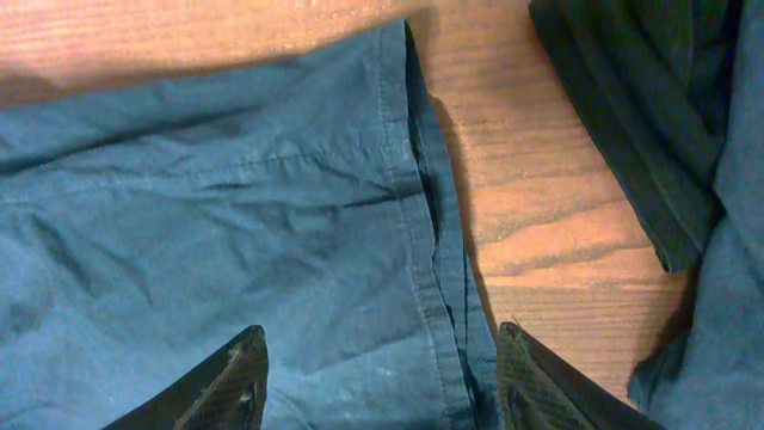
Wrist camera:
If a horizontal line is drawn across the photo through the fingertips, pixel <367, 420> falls below it.
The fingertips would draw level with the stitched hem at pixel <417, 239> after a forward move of 12.5cm.
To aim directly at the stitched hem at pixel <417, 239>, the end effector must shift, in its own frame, down.
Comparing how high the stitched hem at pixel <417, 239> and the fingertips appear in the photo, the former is higher.
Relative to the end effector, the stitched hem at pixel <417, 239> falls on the right.
